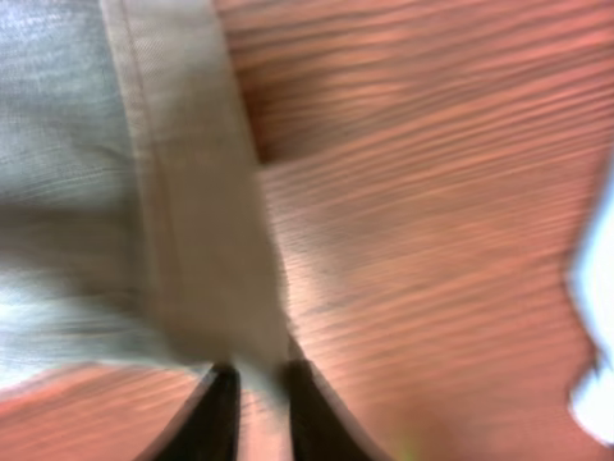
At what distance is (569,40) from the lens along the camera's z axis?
170mm

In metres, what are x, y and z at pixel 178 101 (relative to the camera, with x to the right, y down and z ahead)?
(-0.051, -0.051, 0.159)

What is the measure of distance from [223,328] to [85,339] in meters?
0.073

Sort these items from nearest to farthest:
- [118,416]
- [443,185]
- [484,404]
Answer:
1. [443,185]
2. [118,416]
3. [484,404]

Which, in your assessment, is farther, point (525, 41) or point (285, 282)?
point (285, 282)

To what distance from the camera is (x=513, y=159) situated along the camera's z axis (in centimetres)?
19.1

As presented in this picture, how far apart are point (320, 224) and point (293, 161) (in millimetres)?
33

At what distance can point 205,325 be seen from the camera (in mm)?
206

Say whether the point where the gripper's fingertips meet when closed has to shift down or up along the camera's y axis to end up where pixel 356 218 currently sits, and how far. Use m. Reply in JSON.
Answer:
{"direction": "up", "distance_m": 0.040}

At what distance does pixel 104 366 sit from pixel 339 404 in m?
0.138

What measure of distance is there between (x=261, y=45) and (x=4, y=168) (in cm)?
11.7

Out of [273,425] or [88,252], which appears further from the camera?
[273,425]

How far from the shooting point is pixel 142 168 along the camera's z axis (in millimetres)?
168

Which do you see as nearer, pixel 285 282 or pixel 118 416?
pixel 285 282

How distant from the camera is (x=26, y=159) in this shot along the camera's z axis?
0.159 meters

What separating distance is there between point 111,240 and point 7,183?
0.049 metres

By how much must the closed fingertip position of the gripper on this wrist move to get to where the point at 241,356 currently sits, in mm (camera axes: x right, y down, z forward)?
(-24, 31, 120)

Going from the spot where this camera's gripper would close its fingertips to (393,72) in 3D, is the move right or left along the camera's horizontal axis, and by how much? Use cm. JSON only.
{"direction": "right", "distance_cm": 4.4}

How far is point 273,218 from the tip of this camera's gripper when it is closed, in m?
0.102

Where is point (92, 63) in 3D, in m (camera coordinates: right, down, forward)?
(-0.080, -0.063, 0.147)

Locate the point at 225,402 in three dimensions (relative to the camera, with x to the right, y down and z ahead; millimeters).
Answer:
(-14, 29, 69)

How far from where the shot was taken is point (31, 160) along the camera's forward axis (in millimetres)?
159

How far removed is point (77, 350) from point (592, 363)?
0.292 metres

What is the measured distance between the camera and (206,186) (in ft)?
0.578

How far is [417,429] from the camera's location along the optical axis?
272mm

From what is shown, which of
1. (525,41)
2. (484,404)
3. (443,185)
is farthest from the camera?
(484,404)

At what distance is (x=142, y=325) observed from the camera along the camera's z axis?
20.2 centimetres
